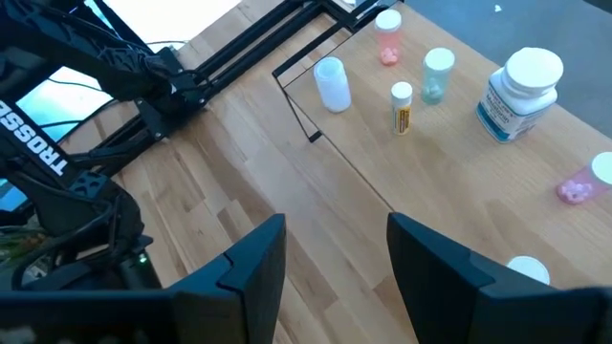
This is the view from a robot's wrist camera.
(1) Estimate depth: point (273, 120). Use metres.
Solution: 0.571 m
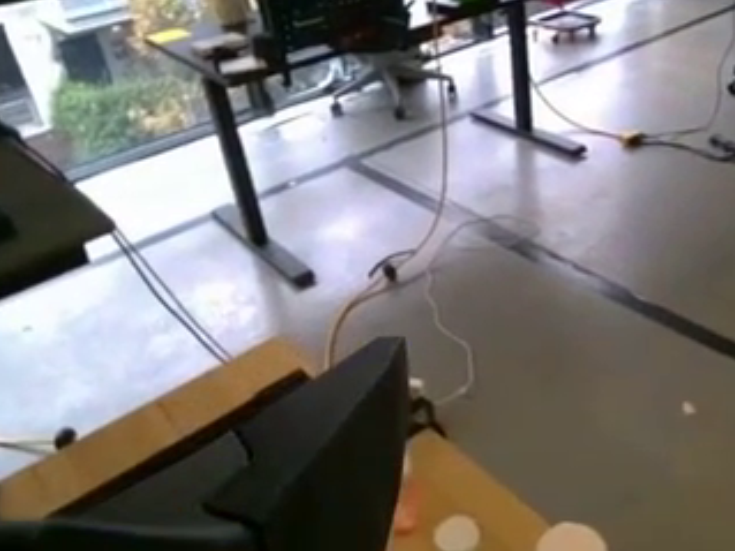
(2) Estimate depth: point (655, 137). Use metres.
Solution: 3.291 m
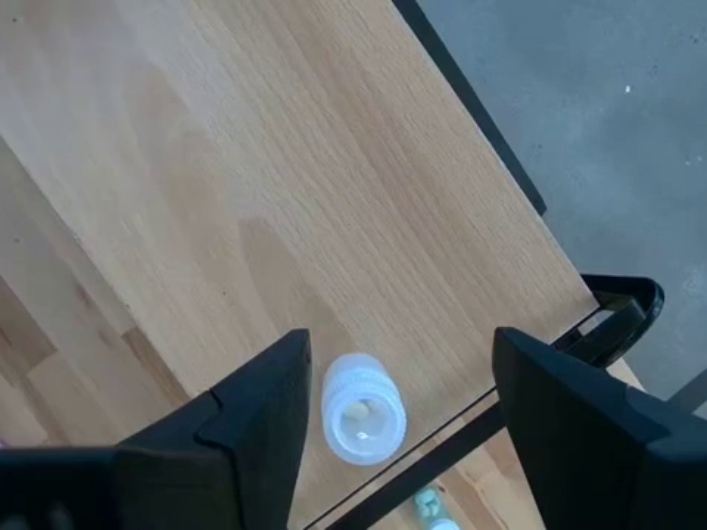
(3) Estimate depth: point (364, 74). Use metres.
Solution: 0.243 m
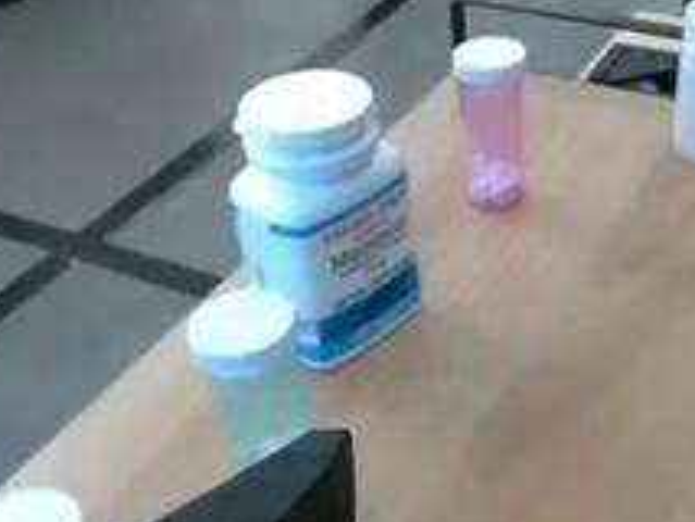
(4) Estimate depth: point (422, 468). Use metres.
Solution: 0.303 m
